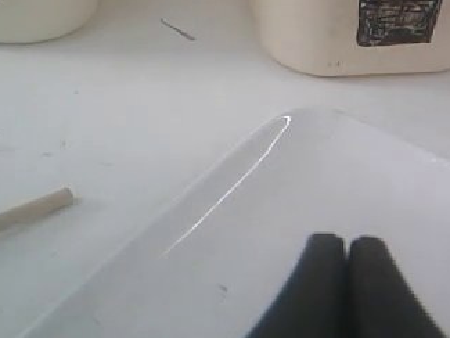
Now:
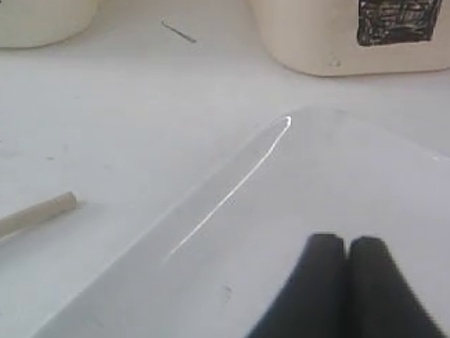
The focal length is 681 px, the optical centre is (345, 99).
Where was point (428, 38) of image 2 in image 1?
[428, 39]
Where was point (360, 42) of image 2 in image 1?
[360, 43]
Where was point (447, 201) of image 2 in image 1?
[444, 203]
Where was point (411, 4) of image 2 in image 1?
[412, 6]
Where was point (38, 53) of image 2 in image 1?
[36, 48]
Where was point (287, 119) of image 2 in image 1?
[285, 119]
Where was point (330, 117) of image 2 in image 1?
[328, 117]
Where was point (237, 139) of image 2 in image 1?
[235, 137]
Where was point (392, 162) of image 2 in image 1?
[389, 163]
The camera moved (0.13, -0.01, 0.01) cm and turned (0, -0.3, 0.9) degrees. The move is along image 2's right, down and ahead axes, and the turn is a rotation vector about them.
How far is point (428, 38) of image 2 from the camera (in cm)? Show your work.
In image 1: (428, 39)
Lens distortion: small
Corrected for the turn = (428, 39) rotated by (0, 0.3, -0.9) degrees = (431, 38)
Shift in x = 431 − 428 = 3 px, too small to triangulate
Estimated depth ≈ 42.1 cm
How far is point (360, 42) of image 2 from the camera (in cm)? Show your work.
In image 1: (360, 43)
Lens distortion: small
Corrected for the turn = (360, 43) rotated by (0, 0.3, -0.9) degrees = (363, 43)
Shift in x = 363 − 360 = 3 px, too small to triangulate
Estimated depth ≈ 41.4 cm
